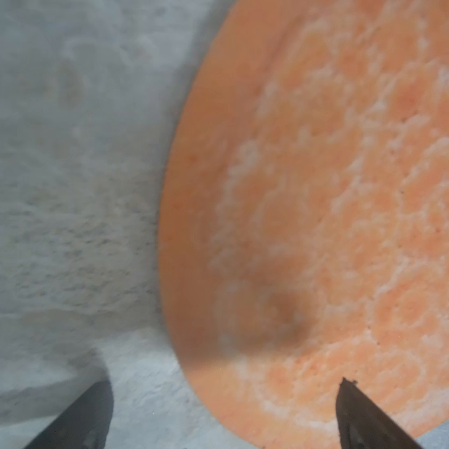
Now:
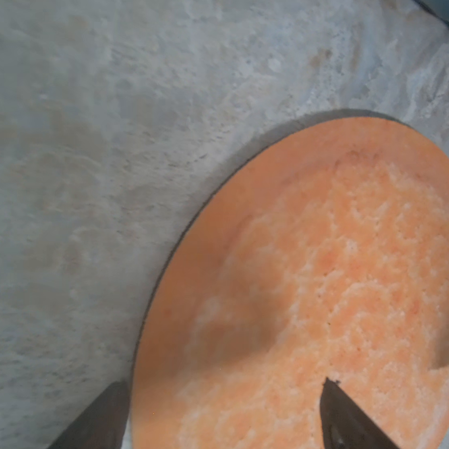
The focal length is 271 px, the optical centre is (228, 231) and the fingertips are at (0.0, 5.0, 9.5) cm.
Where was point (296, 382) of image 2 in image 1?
[353, 263]
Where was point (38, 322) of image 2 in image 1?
[43, 167]
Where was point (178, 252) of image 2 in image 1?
[200, 79]
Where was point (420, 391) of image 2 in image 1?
out of view
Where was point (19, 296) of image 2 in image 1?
[16, 132]
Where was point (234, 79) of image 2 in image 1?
out of view
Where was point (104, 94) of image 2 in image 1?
out of view
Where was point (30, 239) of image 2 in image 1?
[13, 53]
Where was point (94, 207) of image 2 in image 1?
[87, 8]
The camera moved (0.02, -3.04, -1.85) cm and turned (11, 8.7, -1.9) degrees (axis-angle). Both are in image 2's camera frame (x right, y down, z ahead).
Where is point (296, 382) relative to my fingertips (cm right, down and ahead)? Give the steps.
In image 1: (353, 263)
Lens distortion: small, but non-square pixels can throw off triangulation
Depth by eye ≈ 12.3 cm
Right of the camera ≈ 3.1 cm
Down from the camera ≈ 6.4 cm
Offset = (right, down, depth) - fingertips = (3.1, 6.4, 12.3) - (0.0, 5.0, 9.5) = (3.1, 1.4, 2.8) cm
Would closing now pinch that exact spot? no
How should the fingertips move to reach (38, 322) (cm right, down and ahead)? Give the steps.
In image 1: (43, 167)
Lens distortion: small
With the camera's turn undone = (43, 167) rotated by (-11, -8.7, 1.9) degrees = (-16, 208)
Parallax in y = 208 - 322 = -114 px
Pixels from centre = 208 - 231 = -23 px
Depth = (focal length × move down - pixels from centre × move ahead) / parallax = (271 × (-3.04) - (-23) × (-1.85)) / (-114) = (-823.84 - 42.55) / (-114) = -866.39 / (-114) = 7.6 cm
Right of the camera ≈ -5.3 cm
Down from the camera ≈ 2.4 cm
Offset = (right, down, depth) - fingertips = (-5.3, 2.4, 7.6) - (0.0, 5.0, 9.5) = (-5.3, -2.6, -1.9) cm
Would closing now pinch that exact spot? no
